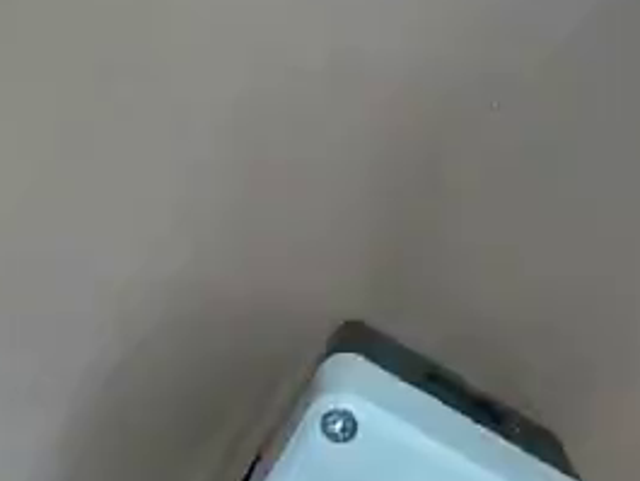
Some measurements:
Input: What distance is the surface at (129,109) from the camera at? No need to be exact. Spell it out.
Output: twenty-four centimetres
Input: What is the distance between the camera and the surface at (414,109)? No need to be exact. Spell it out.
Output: twenty-three centimetres
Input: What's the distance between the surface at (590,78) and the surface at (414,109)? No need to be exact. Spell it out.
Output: four centimetres
